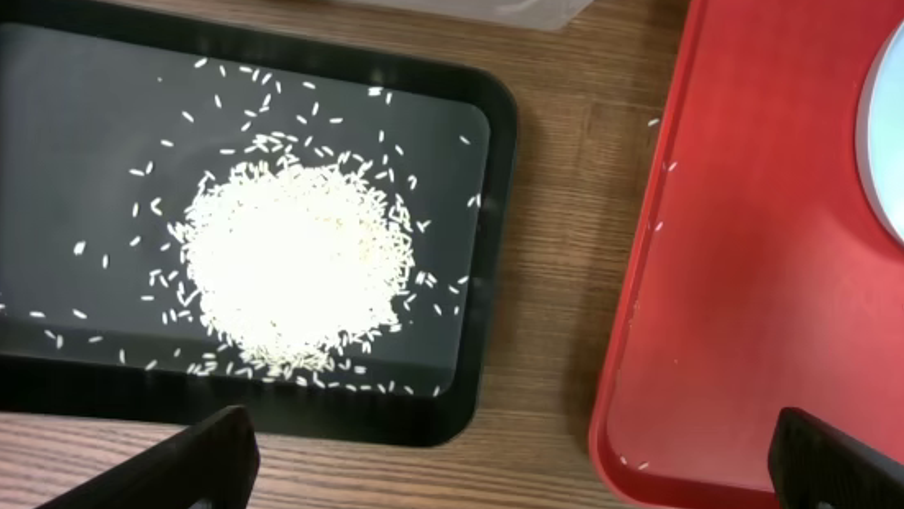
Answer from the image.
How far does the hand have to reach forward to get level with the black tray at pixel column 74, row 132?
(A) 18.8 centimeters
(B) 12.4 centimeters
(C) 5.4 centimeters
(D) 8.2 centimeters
(A) 18.8 centimeters
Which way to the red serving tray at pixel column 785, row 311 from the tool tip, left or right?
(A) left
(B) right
(B) right
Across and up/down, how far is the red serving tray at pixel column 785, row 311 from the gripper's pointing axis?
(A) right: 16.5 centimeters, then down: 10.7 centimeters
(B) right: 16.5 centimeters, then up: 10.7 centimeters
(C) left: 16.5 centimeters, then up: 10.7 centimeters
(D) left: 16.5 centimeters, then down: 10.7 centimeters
(A) right: 16.5 centimeters, then down: 10.7 centimeters
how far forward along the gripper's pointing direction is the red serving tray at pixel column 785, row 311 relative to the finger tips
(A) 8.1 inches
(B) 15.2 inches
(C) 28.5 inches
(A) 8.1 inches
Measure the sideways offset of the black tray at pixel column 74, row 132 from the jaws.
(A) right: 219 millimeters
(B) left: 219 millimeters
(B) left: 219 millimeters
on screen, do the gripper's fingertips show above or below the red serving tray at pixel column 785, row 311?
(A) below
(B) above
(A) below
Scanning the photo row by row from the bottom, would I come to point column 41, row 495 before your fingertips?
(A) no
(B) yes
(B) yes
